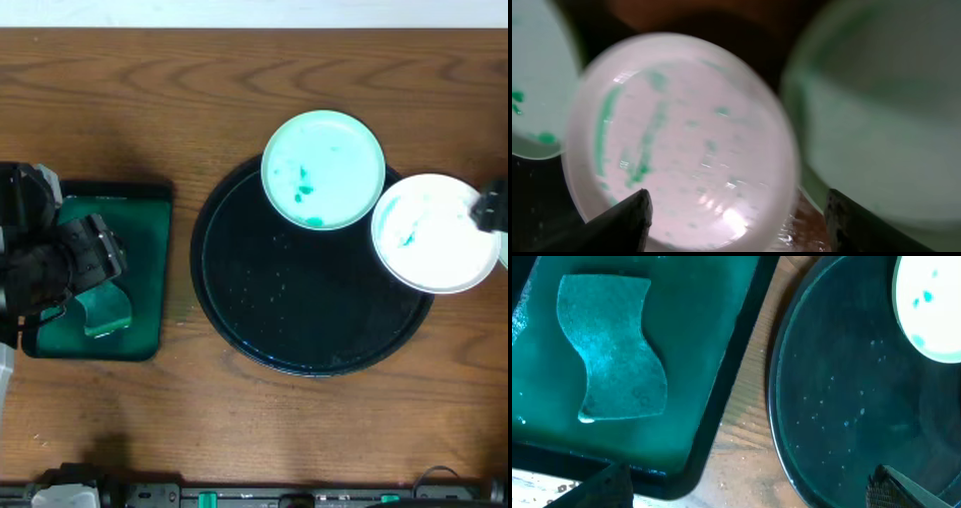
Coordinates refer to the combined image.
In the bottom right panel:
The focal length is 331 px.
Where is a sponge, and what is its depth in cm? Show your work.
Pixel: (611, 348)
Edge pixels: (599, 275), (624, 419)
Apparent span = √((624 − 599)² + (419 − 275)²) = 146 px
Real span ≈ 11.5 cm
Distance from the camera = focal length × real span ÷ apparent span = 331 × 11.5 ÷ 146 = 26.1 cm
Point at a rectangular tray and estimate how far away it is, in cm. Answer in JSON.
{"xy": [698, 303], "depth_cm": 30.6}
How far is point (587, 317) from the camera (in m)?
0.253
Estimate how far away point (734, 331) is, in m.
0.317
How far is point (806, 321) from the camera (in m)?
0.339
